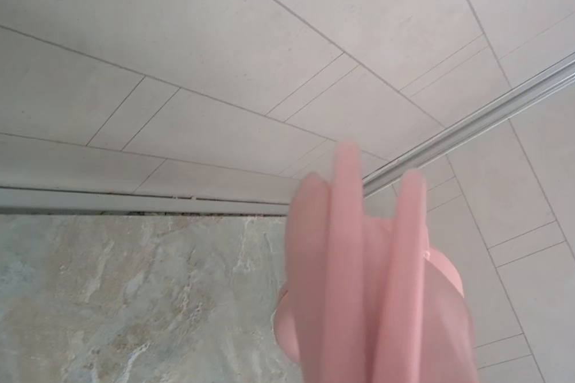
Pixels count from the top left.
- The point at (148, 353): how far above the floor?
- 0.000m
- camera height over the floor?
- 0.455m
